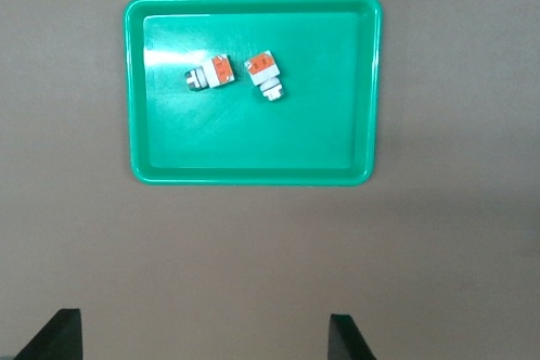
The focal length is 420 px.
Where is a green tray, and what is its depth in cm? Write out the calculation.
Pixel: (215, 136)
Edge pixels: (128, 88), (376, 88)
Apparent size = 376 - 128 = 248 px
True size ≈ 33.5 cm
Distance from the camera = focal length × true size / apparent size = 420 × 33.5 / 248 = 56.7 cm
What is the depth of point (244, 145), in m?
0.603
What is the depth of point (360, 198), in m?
0.611
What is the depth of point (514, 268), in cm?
62.1
